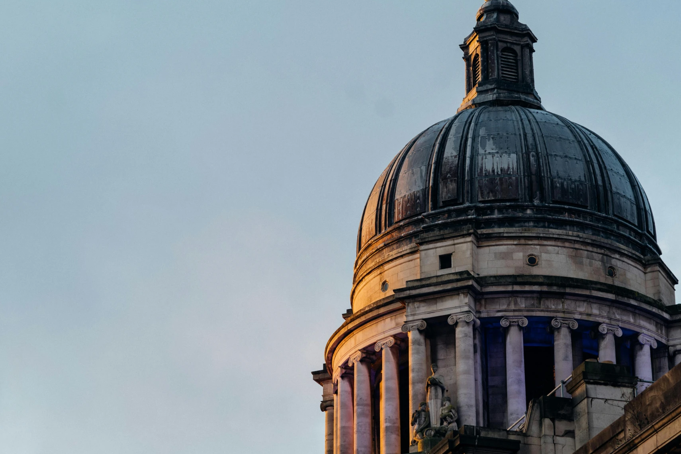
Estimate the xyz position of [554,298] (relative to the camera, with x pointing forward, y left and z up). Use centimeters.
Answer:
(7939, -930, -308)

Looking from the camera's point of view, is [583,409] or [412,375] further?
[412,375]

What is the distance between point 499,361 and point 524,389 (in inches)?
87.5

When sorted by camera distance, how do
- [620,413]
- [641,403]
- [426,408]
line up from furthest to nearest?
[426,408] > [620,413] > [641,403]

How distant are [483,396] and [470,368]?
155 cm

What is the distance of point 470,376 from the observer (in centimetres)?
7754

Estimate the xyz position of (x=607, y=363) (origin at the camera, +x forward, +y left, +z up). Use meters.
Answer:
(51.63, -7.53, -3.85)

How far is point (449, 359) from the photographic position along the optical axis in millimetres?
79182

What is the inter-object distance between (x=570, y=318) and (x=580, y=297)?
117 cm

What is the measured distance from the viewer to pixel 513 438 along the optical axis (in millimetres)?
50331

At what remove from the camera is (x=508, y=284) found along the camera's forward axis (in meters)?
79.3

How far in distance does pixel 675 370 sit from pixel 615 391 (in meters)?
14.0

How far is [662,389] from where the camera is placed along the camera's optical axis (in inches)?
1486

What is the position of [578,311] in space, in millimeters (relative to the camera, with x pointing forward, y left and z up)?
(79495, -10356, -3676)

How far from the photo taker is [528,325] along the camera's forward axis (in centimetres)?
7940

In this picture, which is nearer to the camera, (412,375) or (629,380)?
(629,380)

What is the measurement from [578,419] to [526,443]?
1.95 m

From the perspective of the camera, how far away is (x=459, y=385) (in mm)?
77476

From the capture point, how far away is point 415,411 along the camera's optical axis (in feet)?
234

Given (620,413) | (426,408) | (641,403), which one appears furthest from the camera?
(426,408)

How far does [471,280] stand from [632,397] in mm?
28803

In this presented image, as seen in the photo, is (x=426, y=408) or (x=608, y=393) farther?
(x=426, y=408)

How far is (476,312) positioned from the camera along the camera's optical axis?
261 feet
